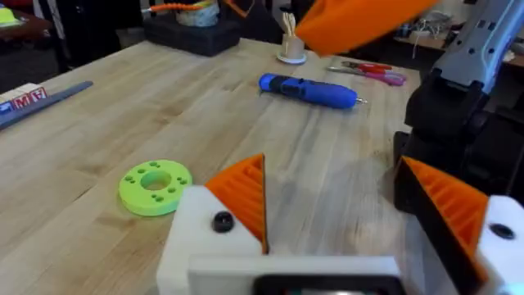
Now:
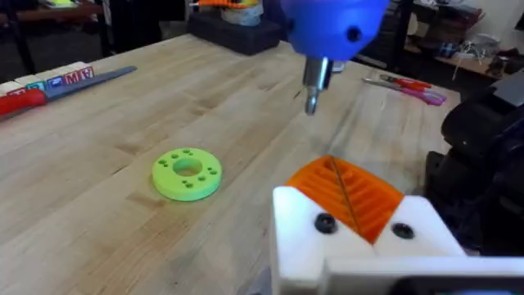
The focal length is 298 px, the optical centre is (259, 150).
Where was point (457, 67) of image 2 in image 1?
[415, 46]
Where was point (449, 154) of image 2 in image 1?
[413, 133]
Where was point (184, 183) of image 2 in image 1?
[154, 197]
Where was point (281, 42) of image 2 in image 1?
[241, 39]
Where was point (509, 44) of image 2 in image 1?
[461, 18]
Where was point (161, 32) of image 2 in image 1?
[119, 41]
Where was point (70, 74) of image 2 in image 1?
[20, 98]
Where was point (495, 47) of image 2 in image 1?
[448, 22]
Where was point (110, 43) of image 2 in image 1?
[67, 57]
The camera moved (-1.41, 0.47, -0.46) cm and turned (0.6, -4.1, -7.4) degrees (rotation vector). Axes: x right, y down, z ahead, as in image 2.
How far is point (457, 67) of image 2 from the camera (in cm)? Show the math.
Same point in image 1: (415, 46)
Lens distortion: small
Corrected for the turn = (415, 46) rotated by (-0.6, 4.1, 7.4) degrees = (455, 68)
Parallax in x = 455 − 457 = -2 px, too small to triangulate
Depth by eye ≈ 172.7 cm
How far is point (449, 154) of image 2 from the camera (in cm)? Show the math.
Same point in image 1: (413, 133)
Lens distortion: small
Corrected for the turn = (413, 133) rotated by (-0.6, 4.1, 7.4) degrees = (442, 158)
Parallax in x = 442 − 449 = -7 px, too small to triangulate
Depth by eye ≈ 41.7 cm
